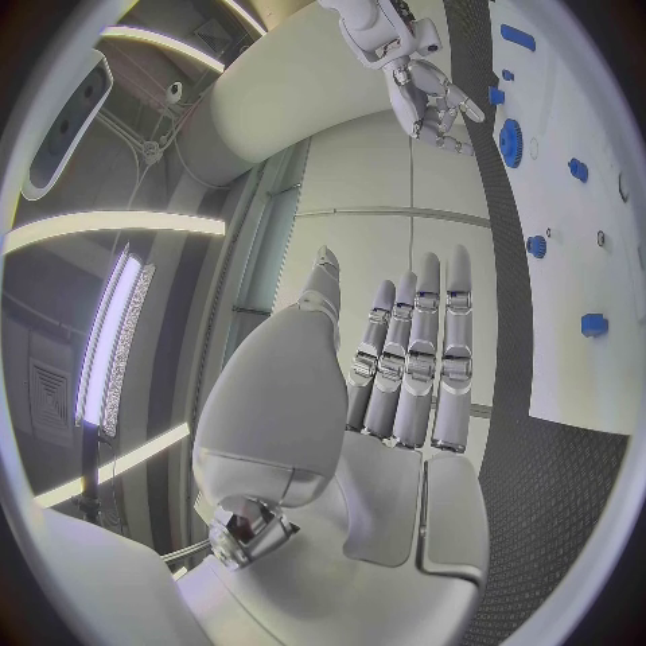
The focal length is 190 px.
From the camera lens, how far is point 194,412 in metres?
1.51

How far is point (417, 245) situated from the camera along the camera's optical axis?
3.130 ft

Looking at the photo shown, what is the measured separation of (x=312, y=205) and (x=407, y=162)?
0.78 m

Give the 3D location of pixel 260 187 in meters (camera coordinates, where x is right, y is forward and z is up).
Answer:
(-0.724, 1.739, 1.233)

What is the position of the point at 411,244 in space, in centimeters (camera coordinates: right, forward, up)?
(50.0, 97.4, 39.0)

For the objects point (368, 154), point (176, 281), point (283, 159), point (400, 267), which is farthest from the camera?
point (283, 159)

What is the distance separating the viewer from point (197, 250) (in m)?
1.64

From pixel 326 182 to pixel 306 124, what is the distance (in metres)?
0.50

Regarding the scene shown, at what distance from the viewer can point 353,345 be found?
1027mm

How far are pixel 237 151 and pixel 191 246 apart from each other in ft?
3.02

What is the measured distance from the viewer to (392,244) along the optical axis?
40.40 inches

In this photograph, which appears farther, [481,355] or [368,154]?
[368,154]

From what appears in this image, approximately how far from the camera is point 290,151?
185.8 cm

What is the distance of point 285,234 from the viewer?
5.282 ft

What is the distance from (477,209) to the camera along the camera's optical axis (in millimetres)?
798

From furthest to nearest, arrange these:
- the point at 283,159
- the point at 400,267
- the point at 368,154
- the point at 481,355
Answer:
the point at 283,159 → the point at 368,154 → the point at 400,267 → the point at 481,355

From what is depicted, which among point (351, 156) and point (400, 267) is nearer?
point (400, 267)

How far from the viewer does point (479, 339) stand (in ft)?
2.47

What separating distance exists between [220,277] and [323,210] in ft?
3.63

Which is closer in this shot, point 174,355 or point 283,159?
point 174,355

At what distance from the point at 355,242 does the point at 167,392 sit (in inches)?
83.99

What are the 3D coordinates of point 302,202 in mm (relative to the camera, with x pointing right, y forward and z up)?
(-203, 1428, 851)

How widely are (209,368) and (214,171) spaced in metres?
1.68
